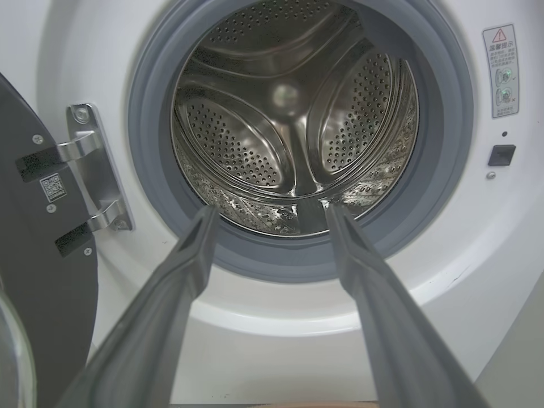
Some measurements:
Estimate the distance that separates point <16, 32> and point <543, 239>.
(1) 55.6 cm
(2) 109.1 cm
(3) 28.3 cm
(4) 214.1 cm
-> 1
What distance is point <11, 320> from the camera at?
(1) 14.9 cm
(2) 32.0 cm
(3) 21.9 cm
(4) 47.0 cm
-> 1
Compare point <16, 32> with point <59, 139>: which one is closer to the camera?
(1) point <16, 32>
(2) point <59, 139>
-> 1
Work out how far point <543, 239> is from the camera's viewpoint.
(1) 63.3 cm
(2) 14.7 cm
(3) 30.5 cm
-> 3
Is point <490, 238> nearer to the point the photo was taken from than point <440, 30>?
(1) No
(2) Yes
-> 1
